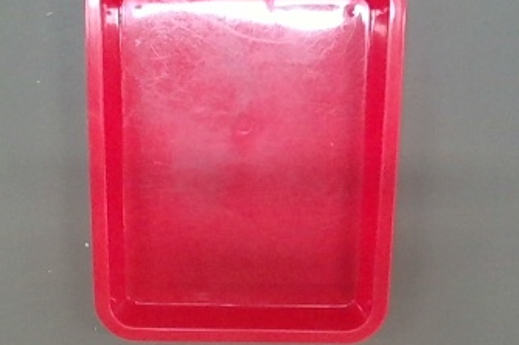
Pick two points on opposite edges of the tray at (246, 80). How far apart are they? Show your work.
Real span ≈ 26.3 cm
Edges: (90, 150), (397, 150)
Apparent span = 397 - 90 = 307 px
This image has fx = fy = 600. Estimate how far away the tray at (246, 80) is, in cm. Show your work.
Distance from the camera = focal length * real span / apparent span = 600 * 26.3 / 307 = 51.4 cm
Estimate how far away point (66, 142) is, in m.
0.544
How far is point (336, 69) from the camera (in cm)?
52.9
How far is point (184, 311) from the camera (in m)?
0.563
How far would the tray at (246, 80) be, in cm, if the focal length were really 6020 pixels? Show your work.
Distance from the camera = focal length * real span / apparent span = 6020 * 26.3 / 307 = 515.7 cm
